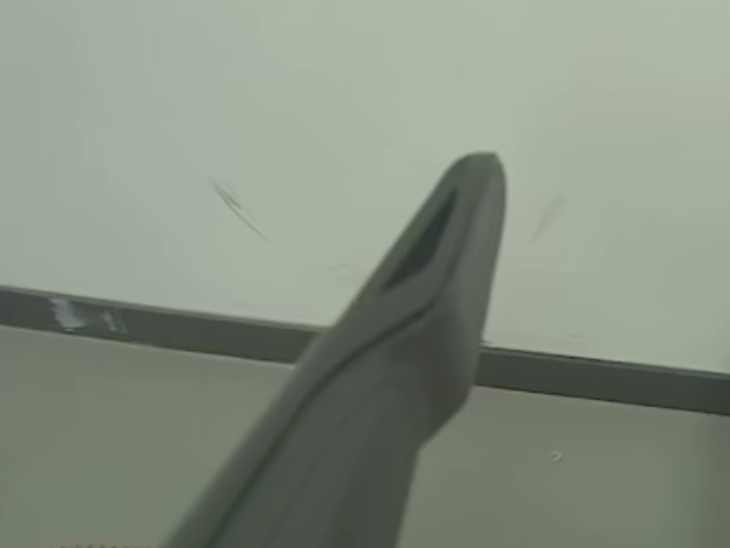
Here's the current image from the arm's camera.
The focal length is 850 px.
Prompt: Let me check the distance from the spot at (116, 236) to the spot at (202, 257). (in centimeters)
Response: Approximately 7.7 cm

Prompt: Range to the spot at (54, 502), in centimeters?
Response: Approximately 76.1 cm

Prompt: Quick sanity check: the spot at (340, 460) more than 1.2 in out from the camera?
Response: Yes

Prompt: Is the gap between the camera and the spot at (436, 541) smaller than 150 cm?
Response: Yes

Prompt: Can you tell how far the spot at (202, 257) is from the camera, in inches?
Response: Approximately 30.7 in

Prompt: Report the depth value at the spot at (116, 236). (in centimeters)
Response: Approximately 80.5 cm

